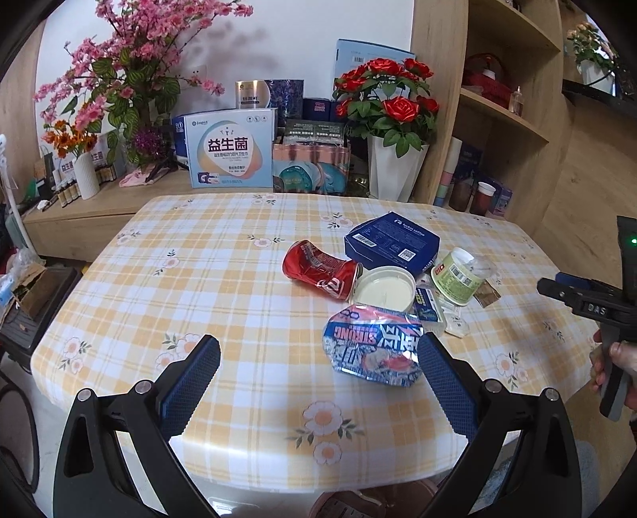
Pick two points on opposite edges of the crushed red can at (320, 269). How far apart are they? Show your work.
Actual size ~ 9.6 cm
Endpoints: (286, 254), (354, 284)
Size in pixels = sqrt((354 - 286)**2 + (284 - 254)**2) = 74 px
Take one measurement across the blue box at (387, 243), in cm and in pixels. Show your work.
Actual size ~ 14.0 cm
Endpoints: (355, 227), (430, 266)
Size in pixels = sqrt((430 - 355)**2 + (266 - 227)**2) = 85 px
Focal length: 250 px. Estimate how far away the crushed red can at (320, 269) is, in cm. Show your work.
Distance from the camera = focal length * actual size / size in pixels = 250 * 9.6 / 74 = 32.4 cm
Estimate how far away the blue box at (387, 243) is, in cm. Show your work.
Distance from the camera = focal length * actual size / size in pixels = 250 * 14.0 / 85 = 41.2 cm
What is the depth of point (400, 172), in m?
0.60
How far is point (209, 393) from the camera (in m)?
0.22
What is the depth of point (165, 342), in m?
0.26
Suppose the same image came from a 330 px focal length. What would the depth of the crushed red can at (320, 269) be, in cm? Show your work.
Distance from the camera = focal length * actual size / size in pixels = 330 * 9.6 / 74 = 42.8 cm
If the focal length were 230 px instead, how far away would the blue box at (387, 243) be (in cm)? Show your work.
Distance from the camera = focal length * actual size / size in pixels = 230 * 14.0 / 85 = 37.9 cm
